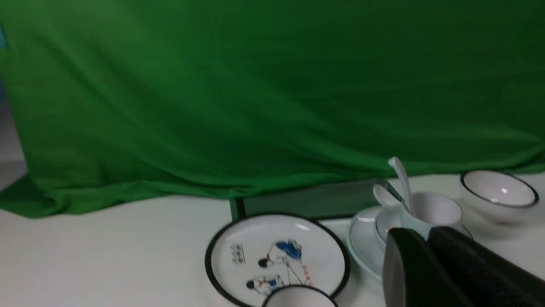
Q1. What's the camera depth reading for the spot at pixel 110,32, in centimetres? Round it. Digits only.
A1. 53

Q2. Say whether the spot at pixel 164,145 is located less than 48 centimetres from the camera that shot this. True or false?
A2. false

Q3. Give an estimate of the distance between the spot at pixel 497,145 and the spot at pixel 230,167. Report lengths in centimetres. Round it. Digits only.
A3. 52

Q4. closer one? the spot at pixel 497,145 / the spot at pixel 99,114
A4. spot at pixel 99,114

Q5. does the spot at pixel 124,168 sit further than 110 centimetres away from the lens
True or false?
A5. false

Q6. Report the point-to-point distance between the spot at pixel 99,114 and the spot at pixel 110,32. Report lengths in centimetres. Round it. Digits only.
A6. 13

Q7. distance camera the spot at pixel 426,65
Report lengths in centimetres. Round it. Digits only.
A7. 64

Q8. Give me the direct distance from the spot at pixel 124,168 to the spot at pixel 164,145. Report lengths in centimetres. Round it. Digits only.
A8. 8

